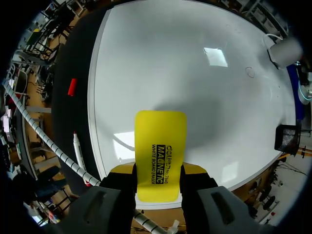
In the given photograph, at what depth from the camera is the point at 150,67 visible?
0.509 feet

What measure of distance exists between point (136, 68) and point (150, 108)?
0.236ft

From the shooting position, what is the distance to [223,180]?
15.4 cm

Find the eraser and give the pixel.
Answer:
[161, 141]

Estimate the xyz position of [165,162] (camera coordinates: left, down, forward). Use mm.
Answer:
(-6, 39, 88)

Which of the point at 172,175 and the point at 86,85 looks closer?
the point at 172,175

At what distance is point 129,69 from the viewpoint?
0.511ft

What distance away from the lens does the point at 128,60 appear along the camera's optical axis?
6.14 inches

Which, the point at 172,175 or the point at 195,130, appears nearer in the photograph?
the point at 172,175

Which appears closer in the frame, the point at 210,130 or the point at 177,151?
the point at 177,151

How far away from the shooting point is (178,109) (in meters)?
0.155

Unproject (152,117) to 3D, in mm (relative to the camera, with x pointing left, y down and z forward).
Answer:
(5, -1, 88)

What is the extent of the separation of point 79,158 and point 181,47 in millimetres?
299

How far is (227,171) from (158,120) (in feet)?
0.610

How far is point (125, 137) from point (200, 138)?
0.396ft

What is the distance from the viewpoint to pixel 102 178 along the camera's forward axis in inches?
6.28

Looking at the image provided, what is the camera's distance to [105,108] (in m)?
0.157

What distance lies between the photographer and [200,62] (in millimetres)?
153
